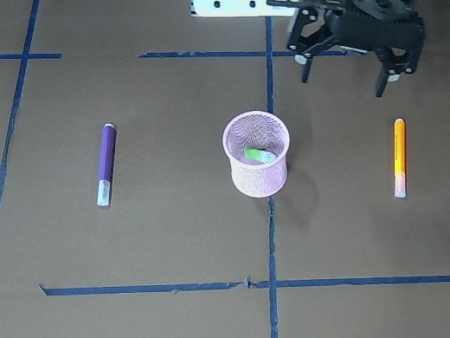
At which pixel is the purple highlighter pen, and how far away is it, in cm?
(107, 159), 89.2 cm
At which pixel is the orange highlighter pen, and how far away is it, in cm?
(399, 128), 93.5 cm
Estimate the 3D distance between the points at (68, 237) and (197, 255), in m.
0.185
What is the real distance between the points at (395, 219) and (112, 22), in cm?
58.1
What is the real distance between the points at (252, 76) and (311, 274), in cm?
34.8
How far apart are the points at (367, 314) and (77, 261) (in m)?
0.411
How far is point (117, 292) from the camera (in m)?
0.818
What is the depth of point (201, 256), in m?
0.847
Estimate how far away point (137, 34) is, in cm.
100.5
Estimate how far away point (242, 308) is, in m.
0.815
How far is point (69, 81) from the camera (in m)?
0.957
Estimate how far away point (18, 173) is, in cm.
88.5
